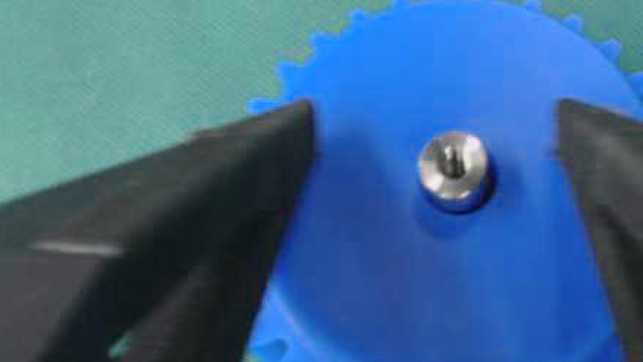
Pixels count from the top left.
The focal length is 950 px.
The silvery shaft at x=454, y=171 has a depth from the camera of fifteen centimetres.
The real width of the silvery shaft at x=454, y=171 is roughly one centimetre.
